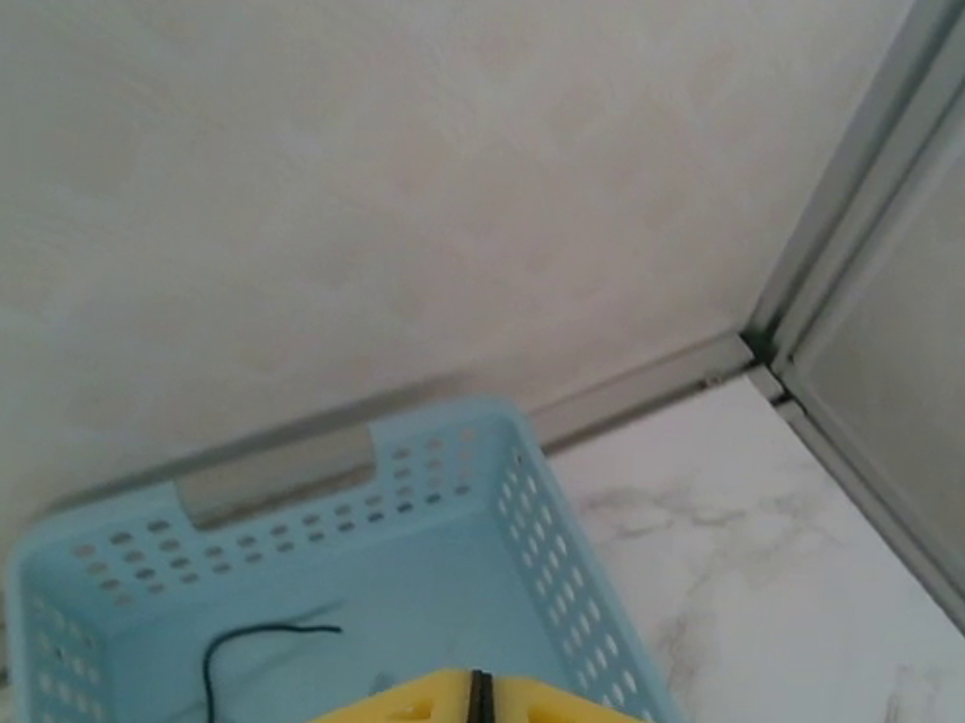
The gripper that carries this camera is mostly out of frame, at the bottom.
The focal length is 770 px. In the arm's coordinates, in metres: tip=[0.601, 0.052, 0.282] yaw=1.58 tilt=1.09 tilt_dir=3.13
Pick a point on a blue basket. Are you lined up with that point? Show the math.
Blue basket: at (420, 529)
Spot straight below the gripper: below the picture
Gap right in the picture ≈ -0.020 m
Gap up in the picture ≈ 0.156 m
Picture right, in the arm's axes = (cos(yaw), sin(yaw)) = (cos(1.58), sin(1.58)) = (-0.009, 1.000)
Picture up, in the arm's axes = (-sin(yaw), cos(yaw)) = (-1.000, -0.009)
Move = gap right × picture right + gap up × picture up = -0.020 × (-0.009, 1.000) + 0.156 × (-1.000, -0.009) = (-0.156, -0.021) m
New position = tip + move = (0.601, 0.052) + (-0.156, -0.021) = (0.445, 0.031) m
Distance to move = √((-0.156)² + (-0.021)²) = 0.157 m
Lined up (within 0.02 m)? 0.157 ≥ 0.02, so no
